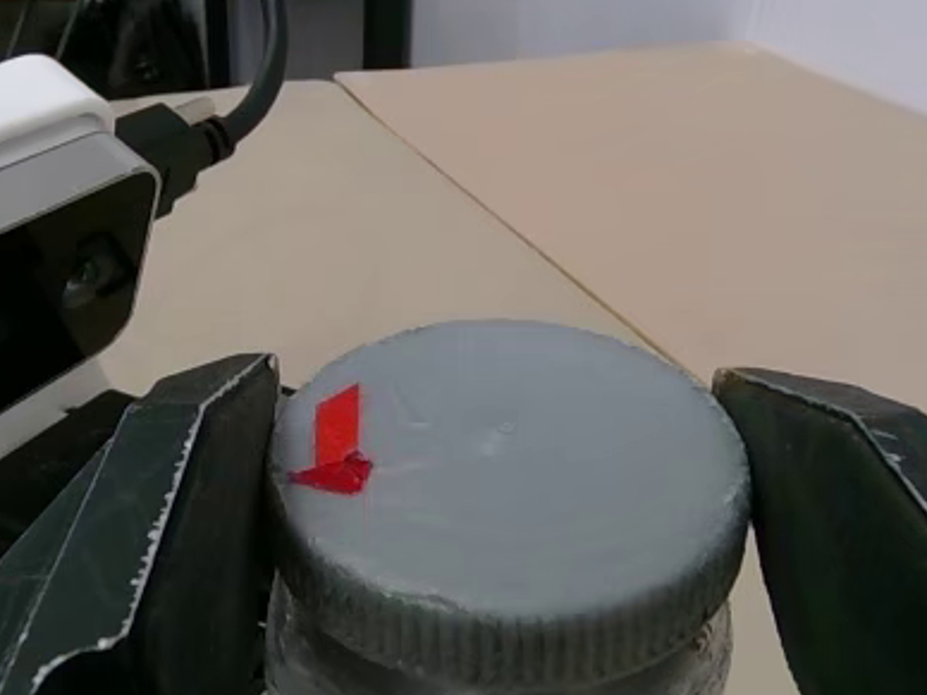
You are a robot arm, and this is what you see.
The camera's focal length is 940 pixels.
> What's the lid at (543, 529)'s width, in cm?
about 4.2 cm
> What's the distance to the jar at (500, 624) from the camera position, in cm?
about 7.4 cm
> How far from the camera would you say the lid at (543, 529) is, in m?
about 0.082 m
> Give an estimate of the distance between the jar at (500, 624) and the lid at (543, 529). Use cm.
about 1.0 cm
